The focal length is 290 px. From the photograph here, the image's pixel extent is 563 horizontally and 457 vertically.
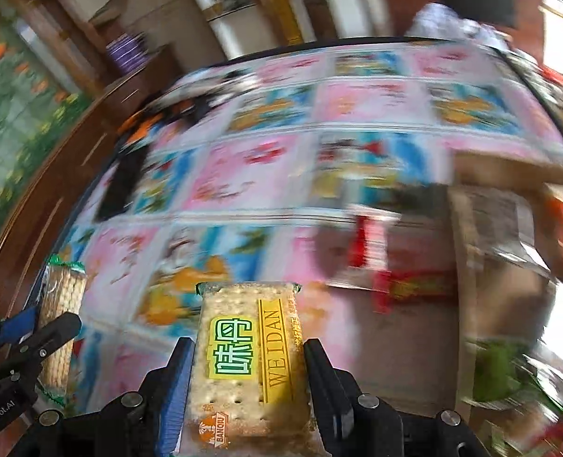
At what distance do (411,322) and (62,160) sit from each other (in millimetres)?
1334

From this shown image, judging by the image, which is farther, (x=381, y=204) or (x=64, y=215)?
(x=64, y=215)

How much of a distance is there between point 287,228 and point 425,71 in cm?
37.3

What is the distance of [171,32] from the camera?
1.369 metres

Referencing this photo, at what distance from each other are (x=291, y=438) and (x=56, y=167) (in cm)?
131.0

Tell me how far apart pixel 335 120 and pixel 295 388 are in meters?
0.330

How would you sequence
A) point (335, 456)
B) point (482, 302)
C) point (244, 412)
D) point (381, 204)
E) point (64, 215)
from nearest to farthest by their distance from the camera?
1. point (335, 456)
2. point (244, 412)
3. point (482, 302)
4. point (381, 204)
5. point (64, 215)

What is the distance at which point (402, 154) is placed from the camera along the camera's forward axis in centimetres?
28.8

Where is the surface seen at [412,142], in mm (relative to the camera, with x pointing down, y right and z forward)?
(-101, 150, 294)

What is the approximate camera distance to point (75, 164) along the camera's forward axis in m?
1.028

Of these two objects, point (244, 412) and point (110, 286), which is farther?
point (110, 286)

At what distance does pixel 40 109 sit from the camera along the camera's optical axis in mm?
895

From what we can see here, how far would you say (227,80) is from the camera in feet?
1.508

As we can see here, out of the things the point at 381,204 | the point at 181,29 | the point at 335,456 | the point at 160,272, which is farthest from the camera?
the point at 181,29

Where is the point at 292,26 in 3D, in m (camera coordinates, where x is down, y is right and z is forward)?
(-1.085, 0.097, 1.259)

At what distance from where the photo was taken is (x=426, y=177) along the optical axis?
26.0 centimetres

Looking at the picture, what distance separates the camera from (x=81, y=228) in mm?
397

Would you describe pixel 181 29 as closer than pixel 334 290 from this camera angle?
No

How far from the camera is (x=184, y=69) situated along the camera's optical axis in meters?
1.605

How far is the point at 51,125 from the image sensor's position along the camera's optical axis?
942 mm

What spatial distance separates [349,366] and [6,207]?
3.993ft

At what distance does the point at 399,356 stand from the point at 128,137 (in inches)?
24.03

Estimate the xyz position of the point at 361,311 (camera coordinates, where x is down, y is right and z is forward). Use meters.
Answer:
(0.060, 0.061, 0.204)
